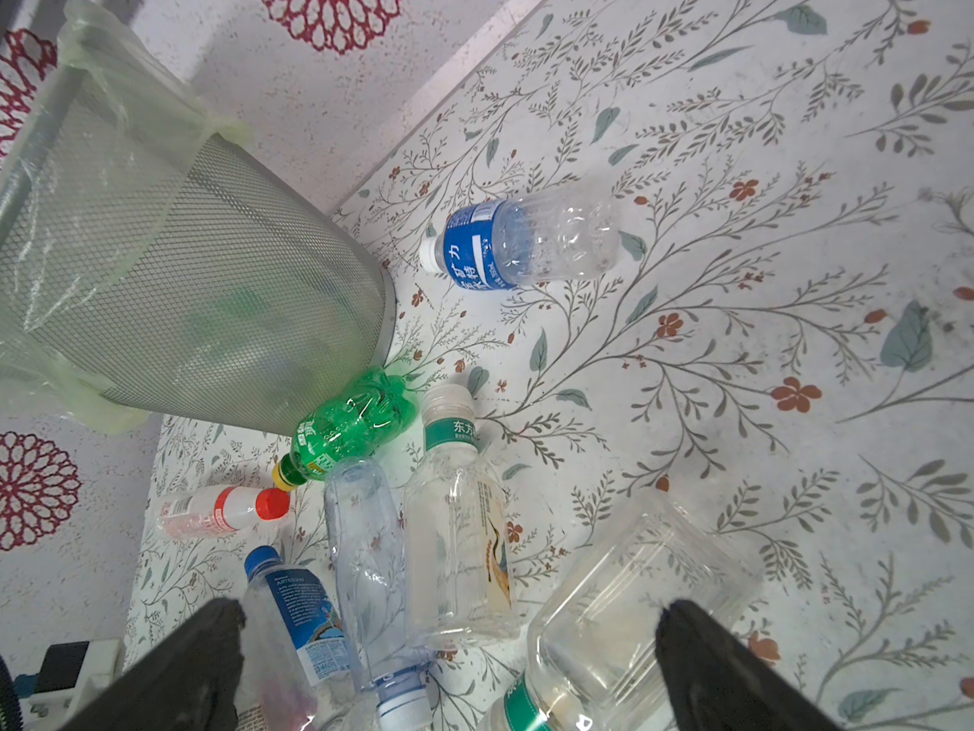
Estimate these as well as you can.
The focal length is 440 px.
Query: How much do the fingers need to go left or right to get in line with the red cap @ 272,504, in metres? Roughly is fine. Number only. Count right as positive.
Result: -0.19
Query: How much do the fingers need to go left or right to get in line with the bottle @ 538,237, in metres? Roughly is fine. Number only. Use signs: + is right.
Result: 0.06
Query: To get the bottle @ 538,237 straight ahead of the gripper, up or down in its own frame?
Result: up
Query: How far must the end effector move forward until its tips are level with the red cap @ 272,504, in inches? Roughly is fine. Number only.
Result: 12
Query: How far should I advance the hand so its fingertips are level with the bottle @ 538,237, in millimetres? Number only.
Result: 281
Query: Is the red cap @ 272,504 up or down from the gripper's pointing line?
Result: down
